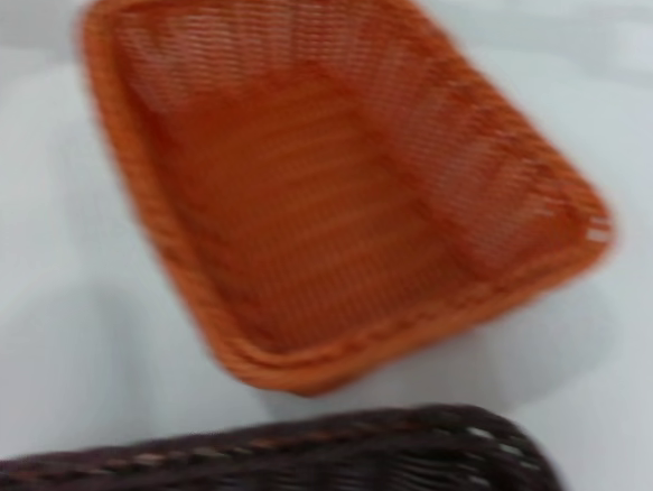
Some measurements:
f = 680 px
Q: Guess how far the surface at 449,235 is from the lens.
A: 0.420m
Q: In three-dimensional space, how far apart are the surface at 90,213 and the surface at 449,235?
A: 0.225m
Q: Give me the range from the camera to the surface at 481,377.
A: 0.360m
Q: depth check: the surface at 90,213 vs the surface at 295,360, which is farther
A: The surface at 90,213
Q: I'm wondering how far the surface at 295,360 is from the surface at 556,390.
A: 0.155m
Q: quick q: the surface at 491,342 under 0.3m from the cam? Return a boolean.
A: False
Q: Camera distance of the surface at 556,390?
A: 0.356m
